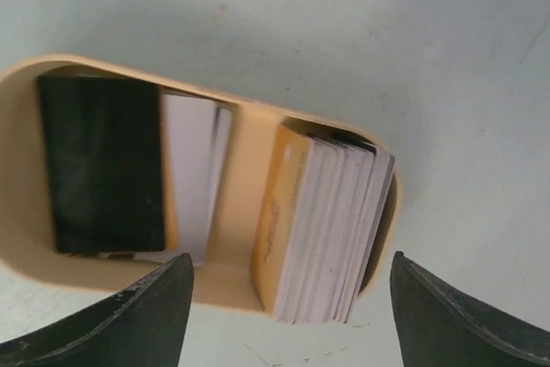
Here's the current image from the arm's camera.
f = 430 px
Starting at the middle of the photo, does the path to the black card located at (100, 110) head towards or away from the right border? -> away from
With pixel columns counted from the left edge, is the centre column minus the black card located at (100, 110)'s column positive or negative? -> positive
